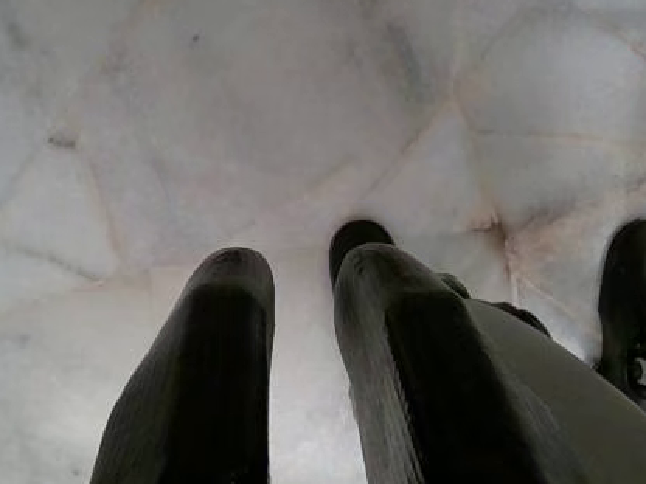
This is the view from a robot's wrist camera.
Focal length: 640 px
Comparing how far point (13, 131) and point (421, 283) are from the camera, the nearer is point (421, 283).
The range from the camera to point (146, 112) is 66.7 cm.
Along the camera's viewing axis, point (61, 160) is 67.2 cm out.
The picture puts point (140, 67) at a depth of 66.5 cm.
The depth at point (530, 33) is 65.9 cm.
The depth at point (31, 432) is 69.5 cm.
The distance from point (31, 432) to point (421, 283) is 73.6 cm.
